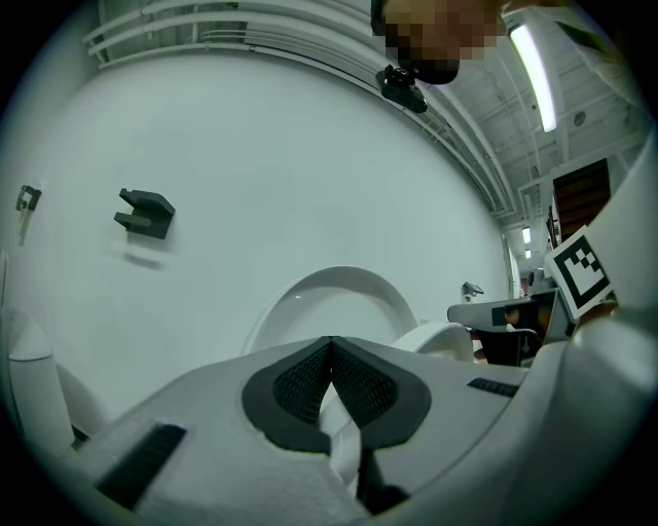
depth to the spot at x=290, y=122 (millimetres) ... 564
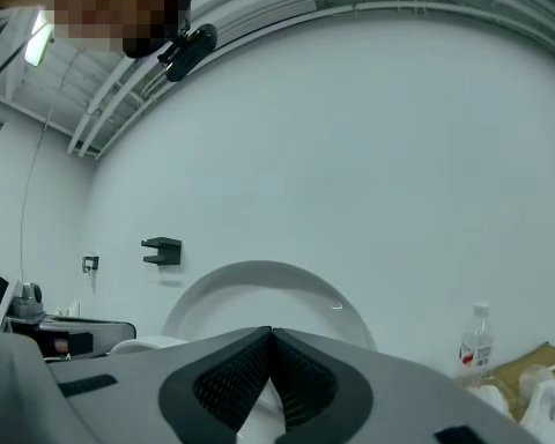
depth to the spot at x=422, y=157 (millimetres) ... 412
